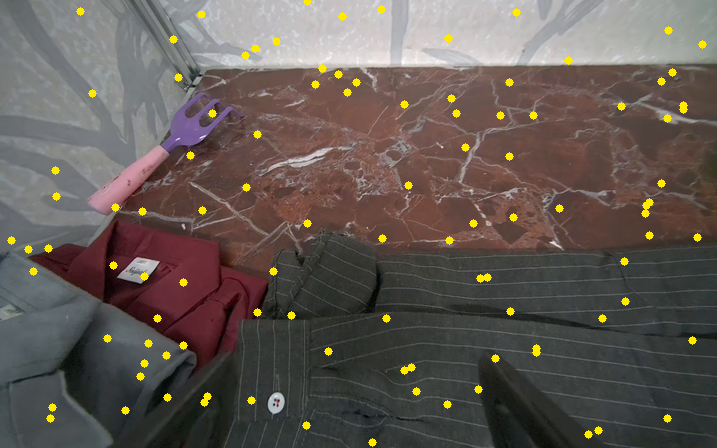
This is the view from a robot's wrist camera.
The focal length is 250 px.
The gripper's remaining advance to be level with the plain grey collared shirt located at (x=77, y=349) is sixty-five millimetres.
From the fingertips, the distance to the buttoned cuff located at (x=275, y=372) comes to one hundred seventeen millimetres.
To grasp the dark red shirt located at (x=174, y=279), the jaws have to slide left.
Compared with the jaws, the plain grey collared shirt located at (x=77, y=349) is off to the left.
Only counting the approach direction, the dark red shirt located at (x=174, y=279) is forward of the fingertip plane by one hundred thirty-one millimetres.
